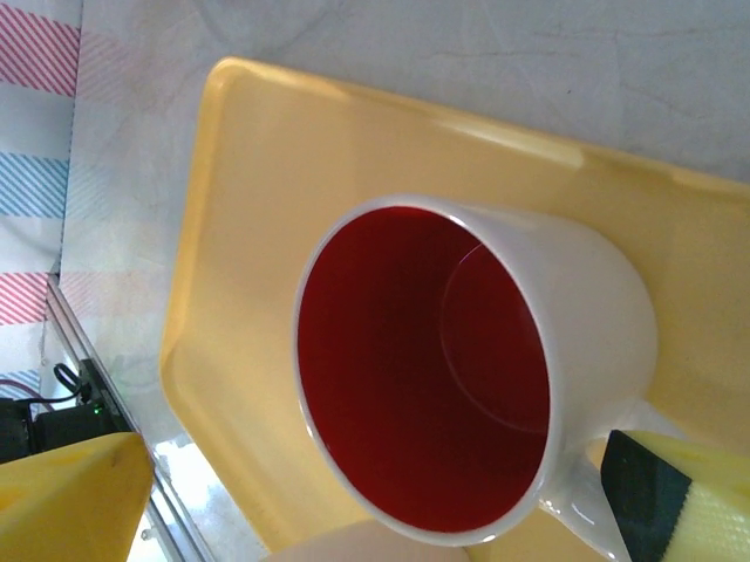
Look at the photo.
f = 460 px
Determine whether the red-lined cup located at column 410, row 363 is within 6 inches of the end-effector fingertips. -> Yes.
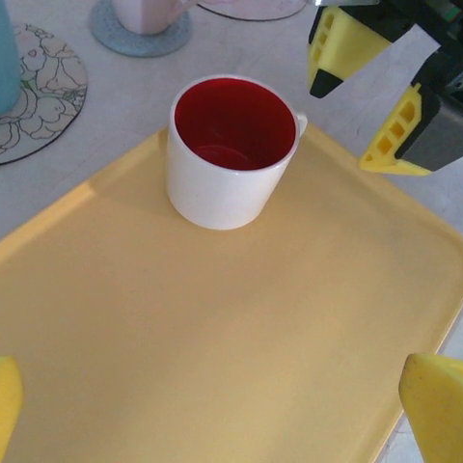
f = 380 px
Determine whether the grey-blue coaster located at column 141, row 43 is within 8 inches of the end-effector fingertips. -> No.
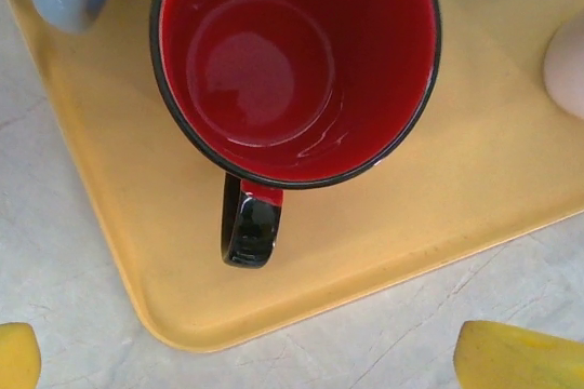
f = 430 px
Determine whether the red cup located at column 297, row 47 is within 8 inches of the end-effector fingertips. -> Yes.
